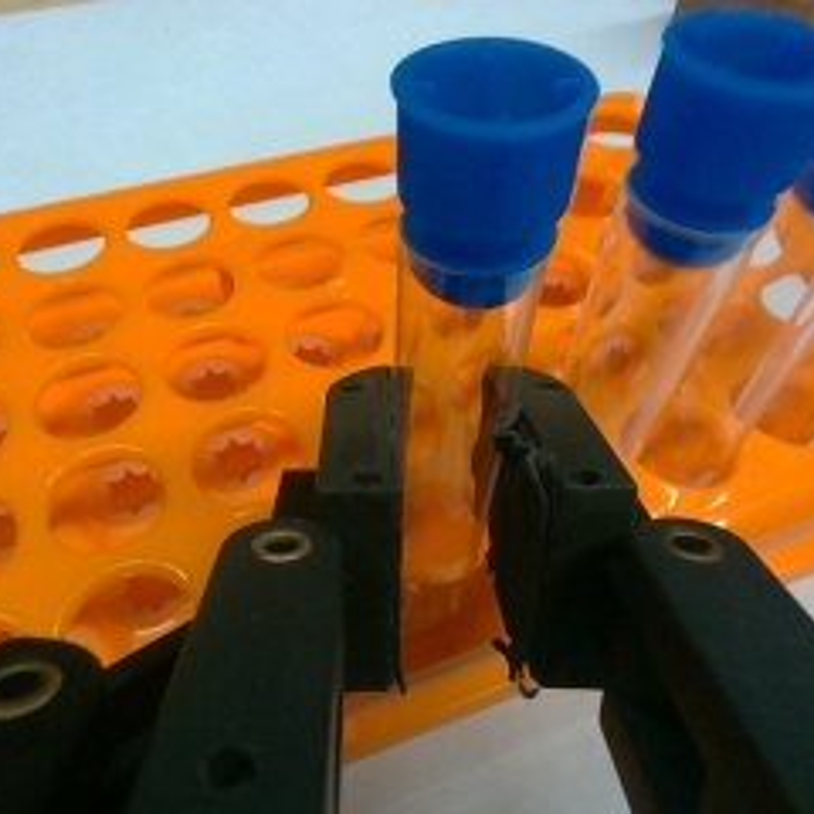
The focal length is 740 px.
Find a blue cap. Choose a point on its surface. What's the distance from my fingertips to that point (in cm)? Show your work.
Where the fingertips would meet: pixel (435, 457), depth ≈ 11.4 cm
Blue cap: pixel (724, 76), depth ≈ 5.1 cm
Ahead = object depth − fingertip depth = 5.1 − 11.4 = -6.3 cm
Right of the fingertips ≈ 1.5 cm
Down from the fingertips ≈ -3.1 cm
Total distance = √(ahead² + right² + down²) = √((-6.3)² + 1.5² + (-3.1)²) = 7.2 cm
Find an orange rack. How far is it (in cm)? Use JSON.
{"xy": [5, 398], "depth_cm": 12.8}
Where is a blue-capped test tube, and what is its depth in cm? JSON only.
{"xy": [686, 235], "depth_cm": 6.8}
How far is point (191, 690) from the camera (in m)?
0.055
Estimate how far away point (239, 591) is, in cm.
6.6
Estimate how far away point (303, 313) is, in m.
0.142
